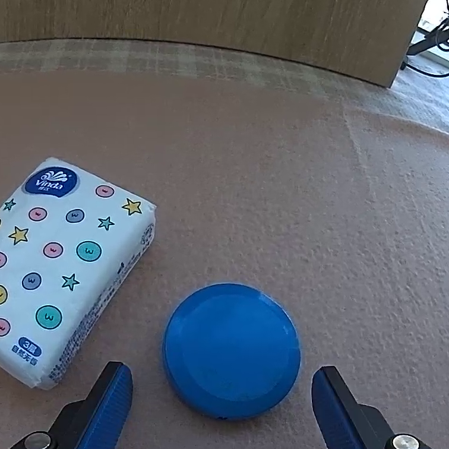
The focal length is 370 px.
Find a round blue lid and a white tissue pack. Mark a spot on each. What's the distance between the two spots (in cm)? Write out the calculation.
Round blue lid: pixel (231, 352), depth ≈ 12.5 cm
White tissue pack: pixel (44, 267), depth ≈ 10.7 cm
Difference in the image plane ≈ 6.7 cm
Depth difference = 12.5 - 10.7 = 1.8 cm
Distance = √(difference in the image plane² + depth difference²) = √(6.7² + 1.8²) = 6.9 cm
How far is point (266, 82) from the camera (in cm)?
23.2
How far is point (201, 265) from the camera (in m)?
0.15
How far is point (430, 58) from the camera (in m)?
0.36
